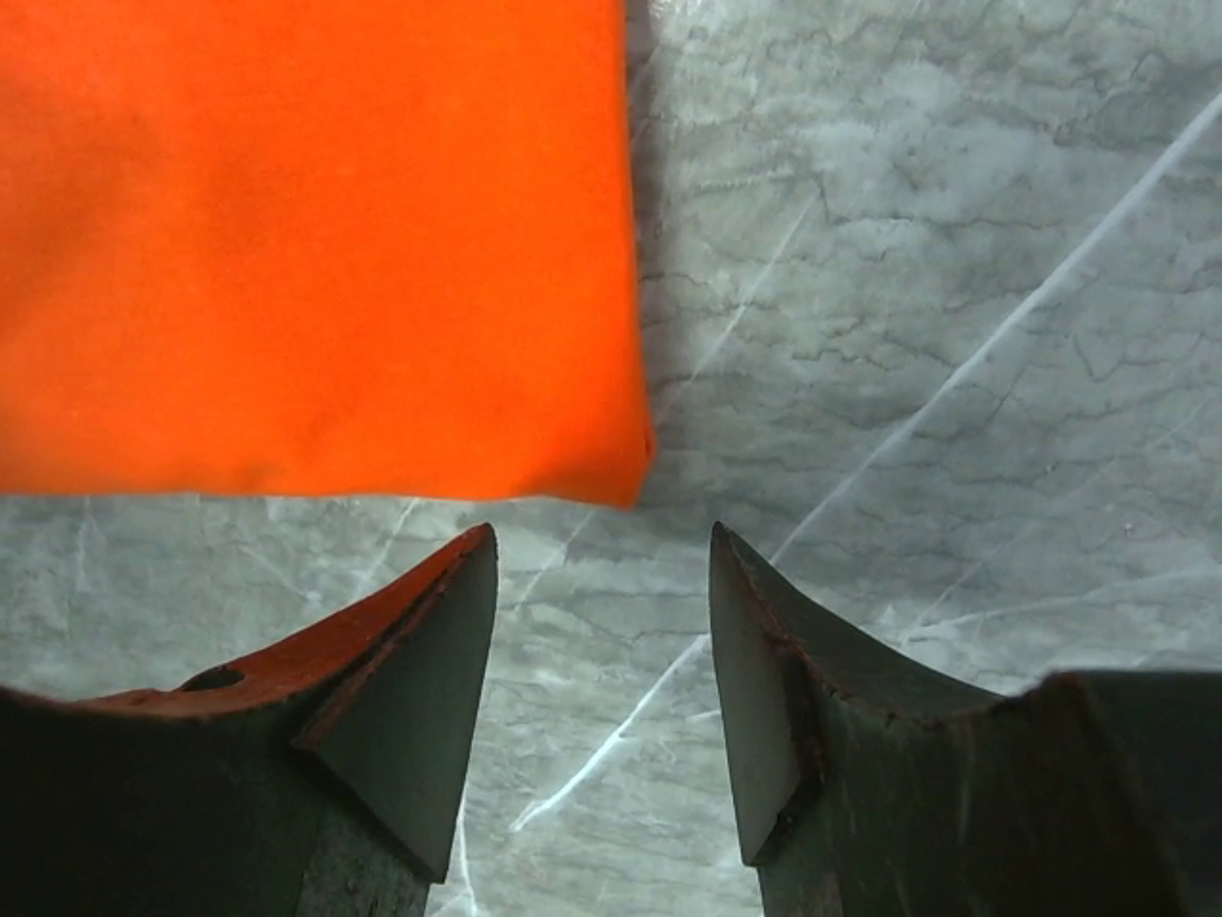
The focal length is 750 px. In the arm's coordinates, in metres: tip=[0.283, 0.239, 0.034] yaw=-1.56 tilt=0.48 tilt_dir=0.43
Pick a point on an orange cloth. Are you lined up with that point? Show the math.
Orange cloth: at (316, 239)
Going straight down, the gripper lands at: (619, 507)
Gap right in the picture: about -0.054 m
Gap up in the picture: about 0.058 m
Picture right, in the arm's axes = (cos(yaw), sin(yaw)) = (cos(-1.56), sin(-1.56)) = (0.011, -1.000)
Picture up, in the arm's axes = (-sin(yaw), cos(yaw)) = (1.000, 0.011)
Move = gap right * picture right + gap up * picture up = -0.054 * (0.011, -1.000) + 0.058 * (1.000, 0.011) = (0.057, 0.055) m
Target = tip + move = (0.283, 0.239) + (0.057, 0.055) = (0.340, 0.294) m
Distance to move = sqrt(0.057^2 + 0.055^2) = 0.079 m
Lined up (within 0.02 m)? 0.079 >= 0.02, so no
